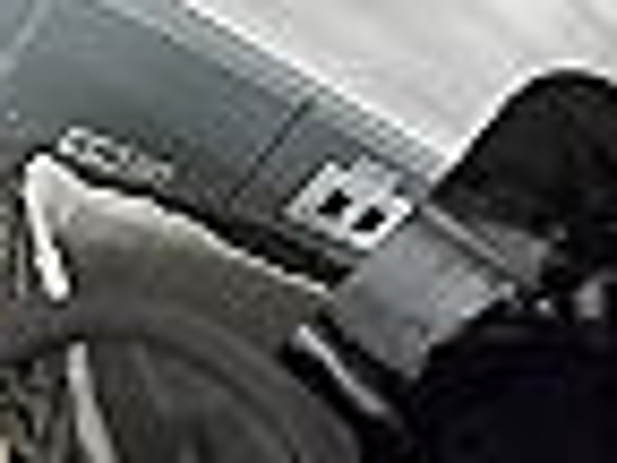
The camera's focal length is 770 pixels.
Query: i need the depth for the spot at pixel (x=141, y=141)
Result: ~12.0 in
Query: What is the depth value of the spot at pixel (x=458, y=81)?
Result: ~17.3 in
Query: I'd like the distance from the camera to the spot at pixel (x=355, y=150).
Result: ~14.4 in
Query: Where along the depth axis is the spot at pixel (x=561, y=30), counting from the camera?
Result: ~17.6 in
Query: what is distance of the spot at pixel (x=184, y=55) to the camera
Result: ~11.4 in
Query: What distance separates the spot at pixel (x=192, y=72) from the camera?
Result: ~11.6 in
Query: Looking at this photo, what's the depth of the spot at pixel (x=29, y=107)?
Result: ~10.7 in
